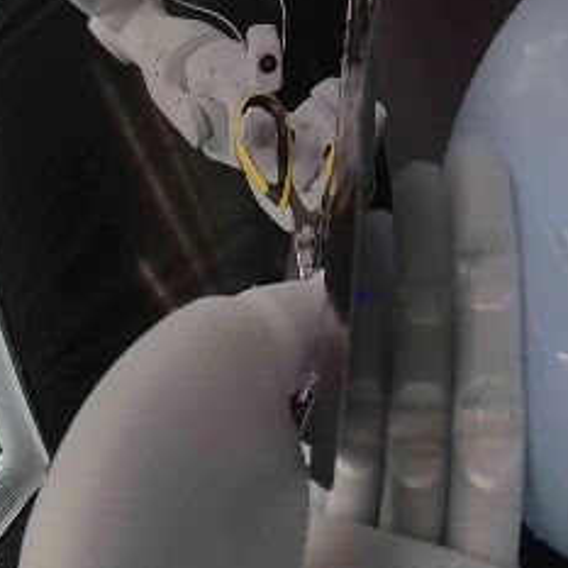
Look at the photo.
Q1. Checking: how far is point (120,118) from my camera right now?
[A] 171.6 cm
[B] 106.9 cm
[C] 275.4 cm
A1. B

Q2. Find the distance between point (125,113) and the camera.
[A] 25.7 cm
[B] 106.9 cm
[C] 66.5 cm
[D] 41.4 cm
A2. B

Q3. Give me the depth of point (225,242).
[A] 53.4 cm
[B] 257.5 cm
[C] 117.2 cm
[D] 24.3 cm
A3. C

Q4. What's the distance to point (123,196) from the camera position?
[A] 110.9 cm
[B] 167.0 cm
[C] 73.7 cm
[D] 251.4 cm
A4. A

